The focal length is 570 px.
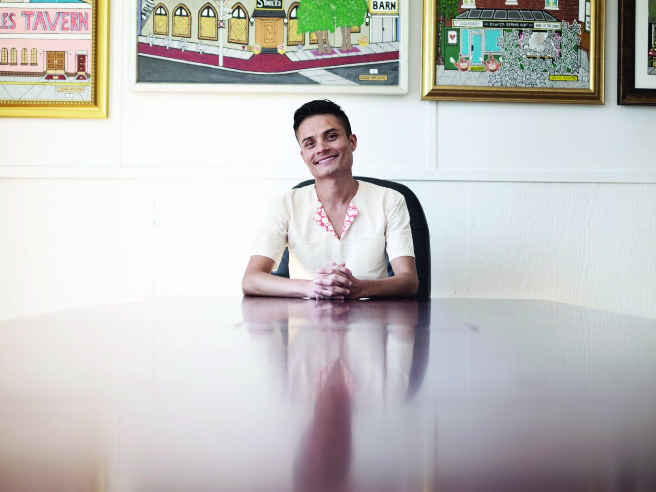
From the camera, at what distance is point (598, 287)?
250 centimetres

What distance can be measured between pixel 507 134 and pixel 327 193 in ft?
3.16

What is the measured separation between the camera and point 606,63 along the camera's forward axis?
8.22 ft

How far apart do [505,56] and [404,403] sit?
2.37 meters

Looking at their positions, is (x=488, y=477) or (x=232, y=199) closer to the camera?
(x=488, y=477)

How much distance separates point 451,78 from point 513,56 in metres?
0.28

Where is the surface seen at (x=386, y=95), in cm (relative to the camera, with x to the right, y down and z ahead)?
(25, -64, 243)

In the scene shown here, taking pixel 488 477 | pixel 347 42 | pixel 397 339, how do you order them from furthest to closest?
pixel 347 42, pixel 397 339, pixel 488 477

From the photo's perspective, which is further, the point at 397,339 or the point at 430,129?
the point at 430,129

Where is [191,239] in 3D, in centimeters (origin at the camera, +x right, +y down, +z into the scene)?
(-58, -3, 244)

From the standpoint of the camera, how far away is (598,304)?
98.4 inches

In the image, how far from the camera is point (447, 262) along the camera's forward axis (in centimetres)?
246

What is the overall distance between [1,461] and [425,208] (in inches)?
90.3

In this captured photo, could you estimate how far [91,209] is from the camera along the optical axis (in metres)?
2.42

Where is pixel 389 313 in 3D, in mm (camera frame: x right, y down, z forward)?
(119, 131, 1118)

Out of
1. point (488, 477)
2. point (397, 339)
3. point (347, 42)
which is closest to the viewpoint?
point (488, 477)

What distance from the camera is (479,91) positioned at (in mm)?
2430

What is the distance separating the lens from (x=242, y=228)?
243 cm

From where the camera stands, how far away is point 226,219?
2432mm

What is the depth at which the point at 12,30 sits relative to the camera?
2415 millimetres

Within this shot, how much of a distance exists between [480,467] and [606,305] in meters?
2.54

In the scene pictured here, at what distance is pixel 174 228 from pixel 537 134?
1.60 m

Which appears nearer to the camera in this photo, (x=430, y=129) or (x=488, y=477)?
(x=488, y=477)
